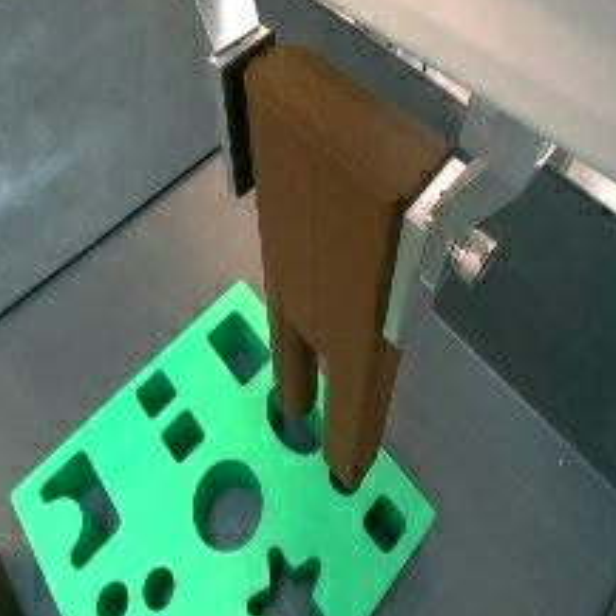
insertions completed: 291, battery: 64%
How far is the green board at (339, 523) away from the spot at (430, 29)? Approximately 29.1 cm.
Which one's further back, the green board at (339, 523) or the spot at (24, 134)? The spot at (24, 134) is deeper.
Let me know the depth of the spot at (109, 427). Its depth is about 35.0 cm.
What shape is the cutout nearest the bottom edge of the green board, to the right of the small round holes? A star
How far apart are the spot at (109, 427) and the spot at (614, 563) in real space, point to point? Best guess: 42.2 cm.
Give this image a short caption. Gripper holding a brown pronged piece over a green board
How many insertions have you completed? 291 insertions
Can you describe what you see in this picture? My gripper is holding a brown two-pronged piece above a green board with variously shaped holes, on a grey surface.
